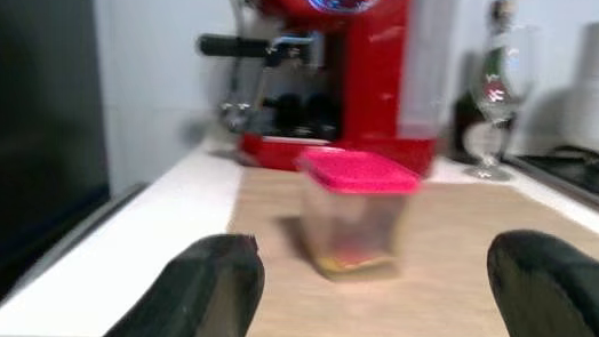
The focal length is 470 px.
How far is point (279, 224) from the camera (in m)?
0.376
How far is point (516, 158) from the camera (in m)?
0.700
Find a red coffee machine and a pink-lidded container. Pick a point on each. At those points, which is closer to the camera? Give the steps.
Red coffee machine: at (360, 1), depth ~ 50.2 cm
Pink-lidded container: at (357, 191), depth ~ 26.7 cm
Compare the depths: 26.7 < 50.2
Closer: pink-lidded container
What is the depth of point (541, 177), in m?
0.619
